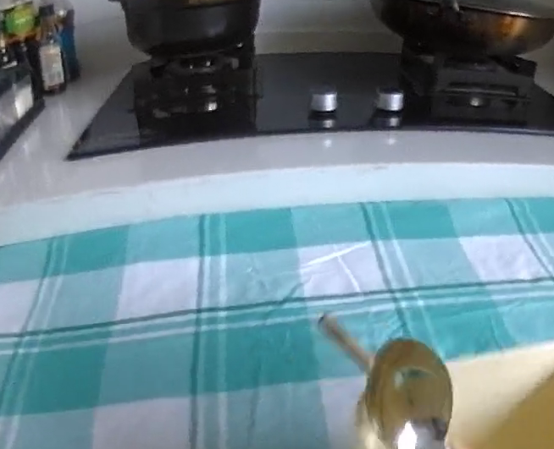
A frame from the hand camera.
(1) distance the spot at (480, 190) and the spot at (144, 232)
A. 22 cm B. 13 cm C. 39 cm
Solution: C.
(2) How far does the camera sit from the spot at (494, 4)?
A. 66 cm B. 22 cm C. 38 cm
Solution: A.
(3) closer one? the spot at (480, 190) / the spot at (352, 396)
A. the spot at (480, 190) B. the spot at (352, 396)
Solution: B.
